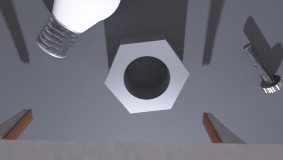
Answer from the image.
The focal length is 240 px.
The camera is separated from the nut seen at (154, 92) by 0.136 m.
The vector from the nut seen at (154, 92) to the surface at (193, 17) has a length of 0.047 m.
The real-world distance between the bulb seen at (72, 23) and the bolt seen at (268, 80) is approximately 0.113 m.
The estimated depth of the bolt seen at (268, 80) from the camera is 0.140 m.
